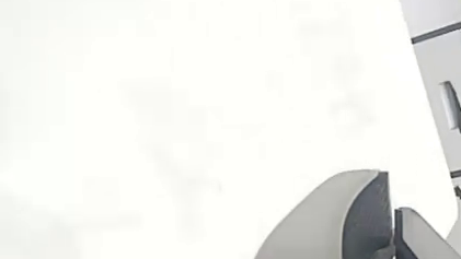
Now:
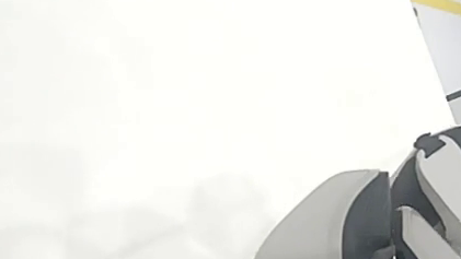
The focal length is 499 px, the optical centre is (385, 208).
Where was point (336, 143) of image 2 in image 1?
[301, 80]
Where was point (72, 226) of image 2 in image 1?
[25, 154]
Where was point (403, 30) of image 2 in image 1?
out of view
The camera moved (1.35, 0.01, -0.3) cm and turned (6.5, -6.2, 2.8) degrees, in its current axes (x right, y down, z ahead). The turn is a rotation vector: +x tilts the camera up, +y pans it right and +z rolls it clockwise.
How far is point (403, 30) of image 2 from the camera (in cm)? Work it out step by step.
In image 1: out of view, so can't triangulate
Depth by eye ~ 58.8 cm
